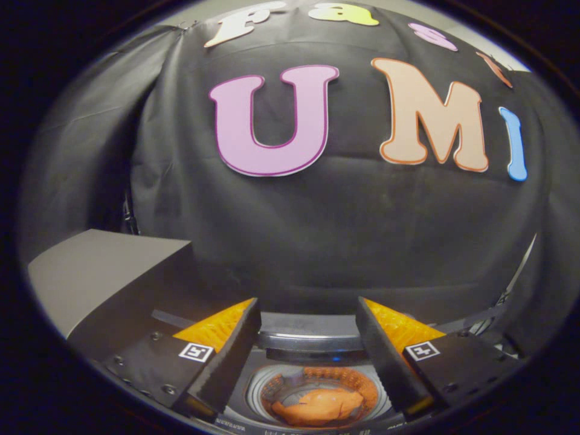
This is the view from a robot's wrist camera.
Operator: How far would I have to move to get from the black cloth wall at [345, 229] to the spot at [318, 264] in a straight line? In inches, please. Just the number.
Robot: 4.8
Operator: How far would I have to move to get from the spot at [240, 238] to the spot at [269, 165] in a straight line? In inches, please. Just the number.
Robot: 8.8
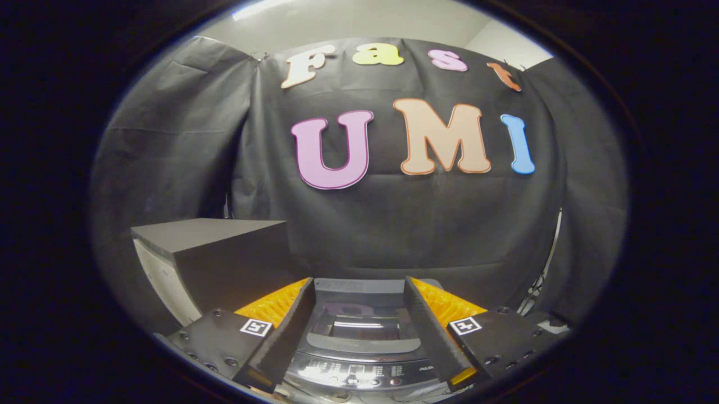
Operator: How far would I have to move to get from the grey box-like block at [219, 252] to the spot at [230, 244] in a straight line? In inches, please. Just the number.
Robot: 1.1
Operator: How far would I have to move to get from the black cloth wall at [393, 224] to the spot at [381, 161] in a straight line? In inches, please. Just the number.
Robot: 9.1
